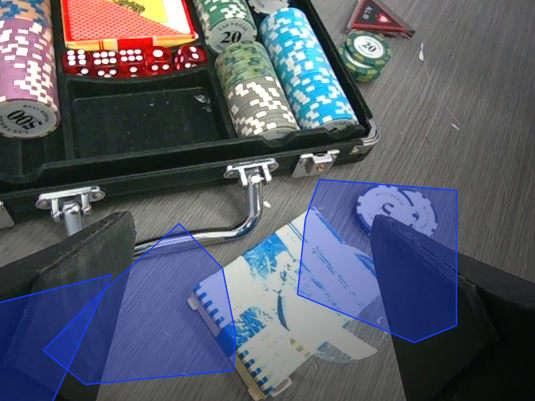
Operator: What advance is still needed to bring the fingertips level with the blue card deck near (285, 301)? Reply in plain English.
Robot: 1.3 centimeters or so.
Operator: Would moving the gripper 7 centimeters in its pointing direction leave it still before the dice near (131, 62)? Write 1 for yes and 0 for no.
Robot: 1
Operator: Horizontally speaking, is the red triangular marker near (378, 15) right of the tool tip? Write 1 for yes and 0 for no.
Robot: 1
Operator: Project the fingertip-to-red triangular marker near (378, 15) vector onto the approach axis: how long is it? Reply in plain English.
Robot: 30.0 centimeters or so.
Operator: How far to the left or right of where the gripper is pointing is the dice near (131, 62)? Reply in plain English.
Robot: Approximately 8.5 centimeters left.
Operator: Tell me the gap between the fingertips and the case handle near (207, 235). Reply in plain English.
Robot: Distance is 11.4 centimeters.
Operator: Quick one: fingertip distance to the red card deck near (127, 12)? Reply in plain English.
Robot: About 23.8 centimeters straight-line.
